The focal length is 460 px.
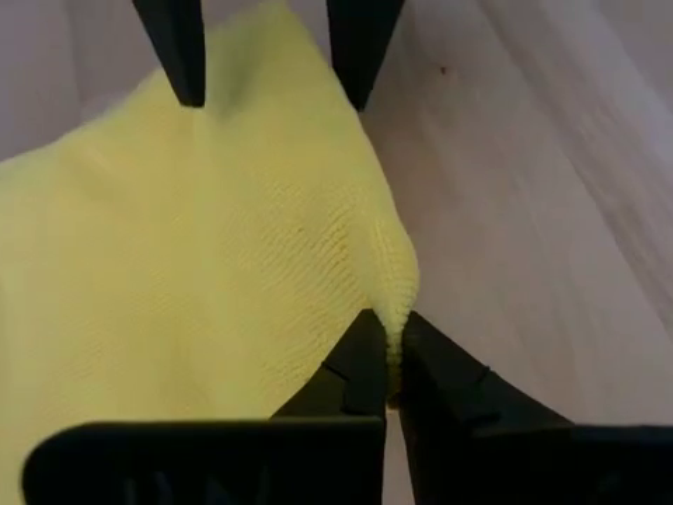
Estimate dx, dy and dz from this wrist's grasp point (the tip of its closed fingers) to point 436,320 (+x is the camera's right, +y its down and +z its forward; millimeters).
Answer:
(21, 4, 51)

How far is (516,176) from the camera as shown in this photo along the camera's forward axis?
0.176 meters

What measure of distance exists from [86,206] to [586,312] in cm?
18.9

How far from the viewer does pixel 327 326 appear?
0.449ft

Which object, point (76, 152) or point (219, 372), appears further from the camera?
point (76, 152)

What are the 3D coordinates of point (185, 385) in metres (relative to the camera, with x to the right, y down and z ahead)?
(-0.050, 0.044, 0.152)

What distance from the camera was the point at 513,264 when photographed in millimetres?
164

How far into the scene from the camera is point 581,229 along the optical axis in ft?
0.543

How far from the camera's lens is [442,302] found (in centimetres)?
16.2

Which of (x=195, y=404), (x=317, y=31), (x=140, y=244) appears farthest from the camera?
(x=317, y=31)

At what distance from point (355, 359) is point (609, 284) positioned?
0.124 meters

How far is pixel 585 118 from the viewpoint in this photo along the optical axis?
0.595 ft

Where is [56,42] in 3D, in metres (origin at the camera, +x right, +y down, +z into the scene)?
(-0.138, -0.103, 0.229)

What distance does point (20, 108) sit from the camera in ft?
0.711

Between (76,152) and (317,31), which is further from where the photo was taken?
(317,31)

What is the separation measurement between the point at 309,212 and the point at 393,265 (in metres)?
0.043

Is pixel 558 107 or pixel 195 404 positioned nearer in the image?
pixel 195 404

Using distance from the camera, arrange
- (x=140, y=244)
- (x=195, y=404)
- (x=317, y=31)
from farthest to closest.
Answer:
(x=317, y=31)
(x=140, y=244)
(x=195, y=404)

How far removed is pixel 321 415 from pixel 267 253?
96 millimetres

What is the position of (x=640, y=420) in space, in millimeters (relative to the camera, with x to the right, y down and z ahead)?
(98, 54, 141)

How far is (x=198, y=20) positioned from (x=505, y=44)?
0.137m

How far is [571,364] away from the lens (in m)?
0.150

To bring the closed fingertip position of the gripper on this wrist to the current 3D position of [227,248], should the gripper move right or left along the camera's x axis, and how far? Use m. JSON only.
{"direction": "left", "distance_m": 0.052}

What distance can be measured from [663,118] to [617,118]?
0.71 inches

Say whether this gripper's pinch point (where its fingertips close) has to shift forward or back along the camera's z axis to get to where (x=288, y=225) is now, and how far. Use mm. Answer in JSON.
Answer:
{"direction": "forward", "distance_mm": 39}

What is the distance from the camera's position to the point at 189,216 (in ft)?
0.549

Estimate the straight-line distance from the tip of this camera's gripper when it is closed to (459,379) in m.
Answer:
0.040
